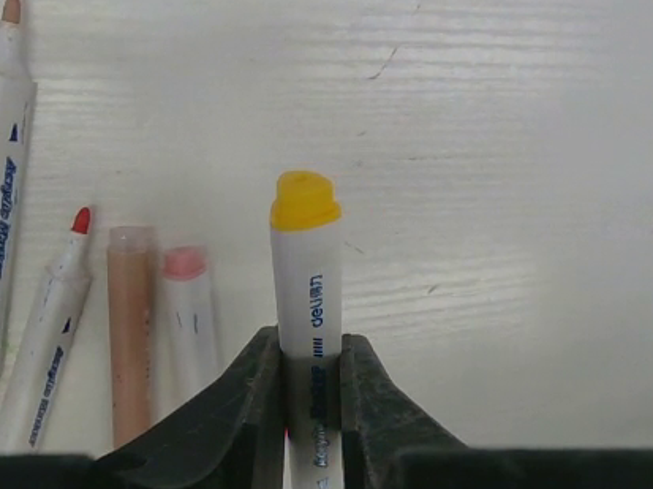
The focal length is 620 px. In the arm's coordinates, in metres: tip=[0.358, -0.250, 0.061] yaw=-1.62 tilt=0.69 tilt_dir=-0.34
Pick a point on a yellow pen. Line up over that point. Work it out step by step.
Yellow pen: at (309, 290)
Spot straight below the gripper: (315, 342)
Offset right in the picture ≈ -0.007 m
Offset up in the picture ≈ 0.020 m
Picture right, in the arm's axes = (cos(yaw), sin(yaw)) = (cos(-1.62), sin(-1.62)) = (-0.049, -0.999)
Picture up, in the arm's axes = (-sin(yaw), cos(yaw)) = (0.999, -0.049)
Move = offset right × picture right + offset up × picture up = -0.007 × (-0.049, -0.999) + 0.020 × (0.999, -0.049) = (0.020, 0.006) m
Goal = tip + move = (0.358, -0.250) + (0.020, 0.006) = (0.378, -0.244) m
Length of the move = √(0.020² + 0.006²) = 0.021 m
Lined up already (within 0.02 m)? 0.021 ≥ 0.02, so no
